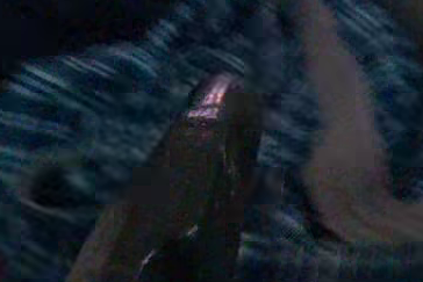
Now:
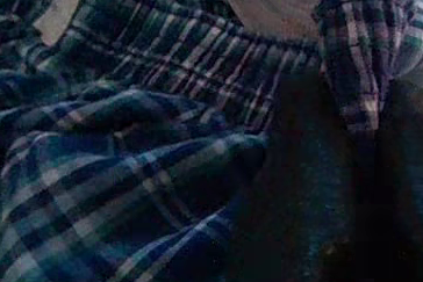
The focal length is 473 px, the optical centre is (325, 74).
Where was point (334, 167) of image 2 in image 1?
on the gripper
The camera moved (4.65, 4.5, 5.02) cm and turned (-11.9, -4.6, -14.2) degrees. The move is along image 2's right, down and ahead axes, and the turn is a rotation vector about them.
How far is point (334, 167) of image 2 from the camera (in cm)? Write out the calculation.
In image 1: it moves with the camera, so can't triangulate
Depth ≈ 6.4 cm
